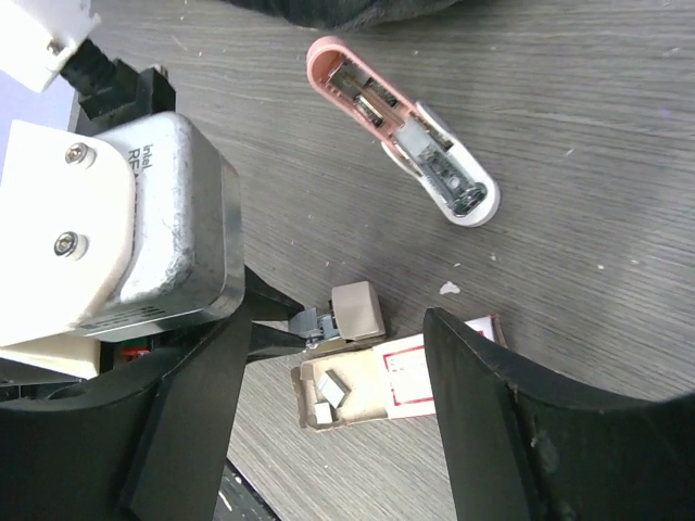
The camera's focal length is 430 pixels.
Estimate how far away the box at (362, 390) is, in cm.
24.3
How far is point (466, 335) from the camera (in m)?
0.112
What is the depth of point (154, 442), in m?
0.075
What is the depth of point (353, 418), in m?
0.248
